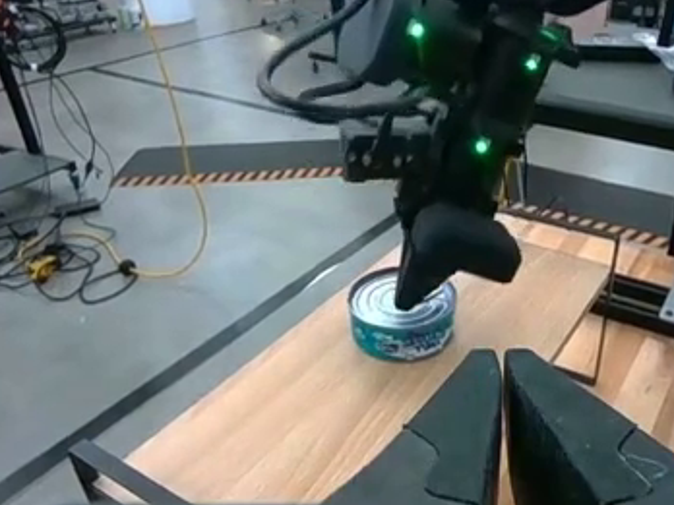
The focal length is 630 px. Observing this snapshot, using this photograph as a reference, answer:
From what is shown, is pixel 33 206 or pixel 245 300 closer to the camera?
pixel 245 300

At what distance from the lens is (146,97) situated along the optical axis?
4.596 meters

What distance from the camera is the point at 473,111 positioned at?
38.7 centimetres

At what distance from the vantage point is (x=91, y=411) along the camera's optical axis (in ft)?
6.406

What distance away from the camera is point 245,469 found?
0.405 meters

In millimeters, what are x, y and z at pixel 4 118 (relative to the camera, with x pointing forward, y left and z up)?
(4120, 1944, 794)

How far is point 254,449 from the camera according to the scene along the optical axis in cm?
41.7

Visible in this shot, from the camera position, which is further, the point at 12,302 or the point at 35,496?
the point at 12,302

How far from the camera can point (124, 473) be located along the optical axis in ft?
1.224

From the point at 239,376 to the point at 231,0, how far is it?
6.719 meters

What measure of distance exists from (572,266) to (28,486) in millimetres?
1647

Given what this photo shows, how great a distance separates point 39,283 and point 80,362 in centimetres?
60.0

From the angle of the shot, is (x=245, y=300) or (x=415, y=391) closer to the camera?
(x=415, y=391)

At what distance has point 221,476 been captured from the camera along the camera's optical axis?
402mm

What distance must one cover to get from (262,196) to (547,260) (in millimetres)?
2613

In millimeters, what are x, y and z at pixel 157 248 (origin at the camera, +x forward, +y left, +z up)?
(2768, 726, 15)

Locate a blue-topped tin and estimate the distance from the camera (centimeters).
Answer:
[403, 316], 47.1 centimeters

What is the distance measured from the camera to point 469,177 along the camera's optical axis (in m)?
0.400
